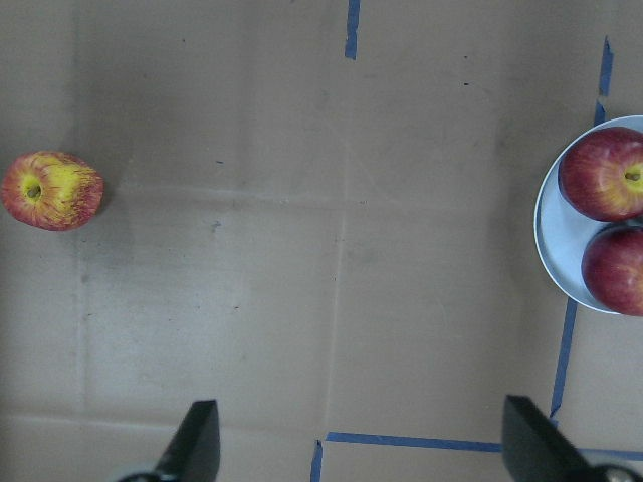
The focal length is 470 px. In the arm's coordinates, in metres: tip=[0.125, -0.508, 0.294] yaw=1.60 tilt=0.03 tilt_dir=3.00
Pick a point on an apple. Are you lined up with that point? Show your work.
Apple: at (52, 191)
Going straight down, the gripper lands at: (337, 281)
Error right in the image ≈ -0.225 m
Error up in the image ≈ 0.090 m
Image right, in the arm's axes = (cos(yaw), sin(yaw)) = (cos(1.60), sin(1.60)) = (-0.029, 1.000)
Image up, in the arm's axes = (-sin(yaw), cos(yaw)) = (-1.000, -0.029)
Move = error right × image right + error up × image up = -0.225 × (-0.029, 1.000) + 0.090 × (-1.000, -0.029) = (-0.083, -0.228) m
Goal = tip + move = (0.125, -0.508) + (-0.083, -0.228) = (0.042, -0.736) m
Length of the move = √((-0.083)² + (-0.228)²) = 0.243 m
Lined up (within 0.02 m)? 0.243 ≥ 0.02, so no
